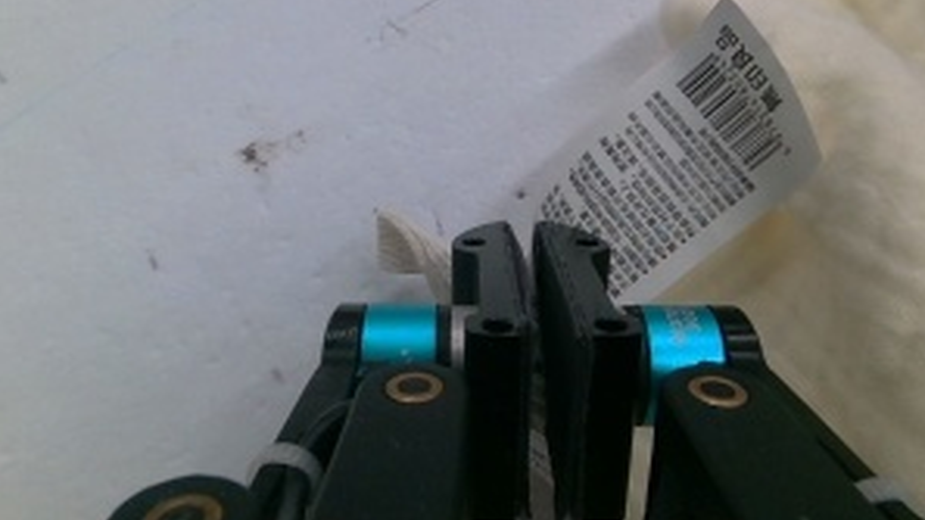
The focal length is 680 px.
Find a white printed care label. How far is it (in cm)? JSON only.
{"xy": [699, 154], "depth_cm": 11.2}
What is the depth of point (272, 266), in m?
0.123
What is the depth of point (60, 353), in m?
0.115
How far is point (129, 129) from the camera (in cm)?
13.4
